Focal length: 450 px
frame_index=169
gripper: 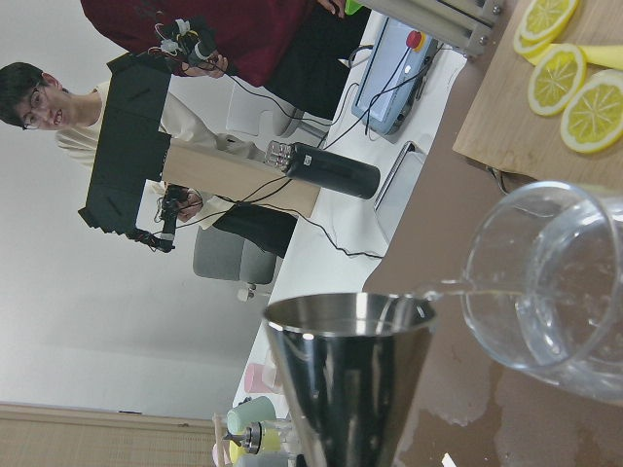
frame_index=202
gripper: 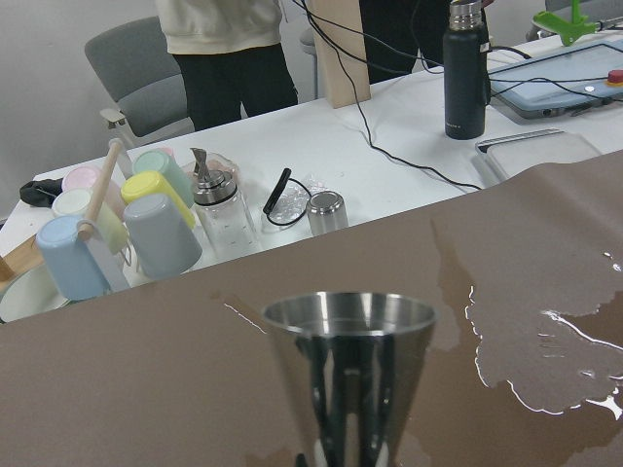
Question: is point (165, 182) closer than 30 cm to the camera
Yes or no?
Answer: no

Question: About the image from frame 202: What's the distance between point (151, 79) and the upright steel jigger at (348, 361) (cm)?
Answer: 197.8 cm

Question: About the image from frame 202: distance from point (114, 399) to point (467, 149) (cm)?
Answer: 67.4 cm

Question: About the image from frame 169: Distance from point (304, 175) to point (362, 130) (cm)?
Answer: 25.2 cm

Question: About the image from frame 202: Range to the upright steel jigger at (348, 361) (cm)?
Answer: 16.1 cm

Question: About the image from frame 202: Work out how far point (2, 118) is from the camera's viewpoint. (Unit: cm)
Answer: 204.3 cm

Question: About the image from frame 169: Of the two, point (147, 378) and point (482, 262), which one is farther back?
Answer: point (147, 378)

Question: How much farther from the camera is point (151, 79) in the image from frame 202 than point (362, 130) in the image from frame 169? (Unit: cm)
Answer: 84.8 cm

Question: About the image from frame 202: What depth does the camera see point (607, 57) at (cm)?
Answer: 91.4 cm

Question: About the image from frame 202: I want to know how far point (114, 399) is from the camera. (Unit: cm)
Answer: 37.7 cm

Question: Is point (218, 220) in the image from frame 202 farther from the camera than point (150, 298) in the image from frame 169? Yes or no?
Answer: no

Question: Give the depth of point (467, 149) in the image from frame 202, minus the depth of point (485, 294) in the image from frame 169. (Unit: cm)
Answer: 62.4 cm

